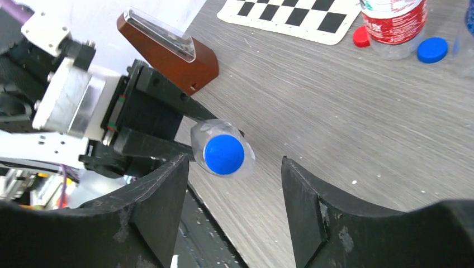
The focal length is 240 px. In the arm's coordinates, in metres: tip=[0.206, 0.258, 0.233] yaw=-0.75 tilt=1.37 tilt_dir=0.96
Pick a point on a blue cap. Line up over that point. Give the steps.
Blue cap: at (224, 153)
Where the gripper would land: (330, 208)
Gap right in the image: about -0.019 m
Gap up in the image: about 0.015 m
Image right, in the arm's axes = (cos(yaw), sin(yaw)) = (cos(-0.75), sin(-0.75)) = (0.732, -0.682)
Image up, in the arm's axes = (-sin(yaw), cos(yaw)) = (0.682, 0.732)
Move = gap right * image right + gap up * image up = -0.019 * (0.732, -0.682) + 0.015 * (0.682, 0.732) = (-0.004, 0.024) m
Goal = tip + move = (0.206, 0.258) + (-0.004, 0.024) = (0.202, 0.282) m
Length of the move = sqrt((-0.004)^2 + 0.024^2) = 0.024 m
Lined up before the move (within 0.02 m)? 0.024 >= 0.02, so no
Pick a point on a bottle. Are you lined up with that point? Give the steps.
Bottle: at (394, 17)
Where the gripper would land: (330, 208)
Gap right in the image: about 0.119 m
Gap up in the image: about 0.171 m
Image right, in the arm's axes = (cos(yaw), sin(yaw)) = (cos(-0.75), sin(-0.75)) = (0.732, -0.682)
Image up, in the arm's axes = (-sin(yaw), cos(yaw)) = (0.682, 0.732)
Move = gap right * image right + gap up * image up = 0.119 * (0.732, -0.682) + 0.171 * (0.682, 0.732) = (0.204, 0.044) m
Goal = tip + move = (0.206, 0.258) + (0.204, 0.044) = (0.410, 0.302) m
Length of the move = sqrt(0.204^2 + 0.044^2) = 0.209 m
Lined up (within 0.02 m)? 0.209 >= 0.02, so no
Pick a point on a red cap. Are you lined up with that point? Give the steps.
Red cap: at (361, 36)
Where the gripper would land: (330, 208)
Gap right in the image: about 0.088 m
Gap up in the image: about 0.235 m
Image right, in the arm's axes = (cos(yaw), sin(yaw)) = (cos(-0.75), sin(-0.75)) = (0.732, -0.682)
Image up, in the arm's axes = (-sin(yaw), cos(yaw)) = (0.682, 0.732)
Move = gap right * image right + gap up * image up = 0.088 * (0.732, -0.682) + 0.235 * (0.682, 0.732) = (0.225, 0.112) m
Goal = tip + move = (0.206, 0.258) + (0.225, 0.112) = (0.431, 0.370) m
Length of the move = sqrt(0.225^2 + 0.112^2) = 0.251 m
Lined up (within 0.02 m)? 0.251 >= 0.02, so no
